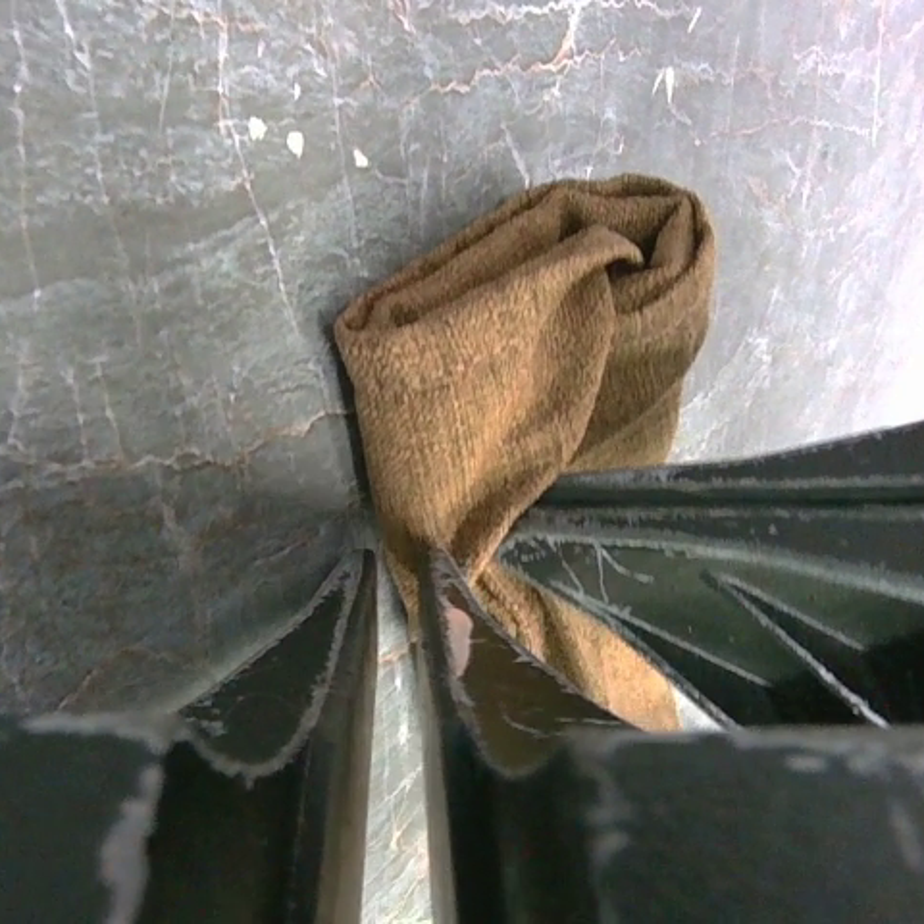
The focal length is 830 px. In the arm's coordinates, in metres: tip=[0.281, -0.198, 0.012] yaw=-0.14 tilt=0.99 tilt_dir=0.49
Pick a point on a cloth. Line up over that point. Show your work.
Cloth: at (518, 347)
Going straight down, the gripper lands at: (364, 557)
Error right in the image ≈ 0.016 m
Error up in the image ≈ 0.040 m
Image right, in the arm's axes = (cos(yaw), sin(yaw)) = (cos(-0.14), sin(-0.14)) = (0.990, -0.140)
Image up, in the arm's axes = (-sin(yaw), cos(yaw)) = (0.140, 0.990)
Move = error right × image right + error up × image up = 0.016 × (0.990, -0.140) + 0.040 × (0.140, 0.990) = (0.021, 0.037) m
Target = tip + move = (0.281, -0.198) + (0.021, 0.037) = (0.302, -0.161) m
Distance to move = √(0.021² + 0.037²) = 0.043 m
Lined up before moving (within 0.02 m)? 0.043 ≥ 0.02, so no
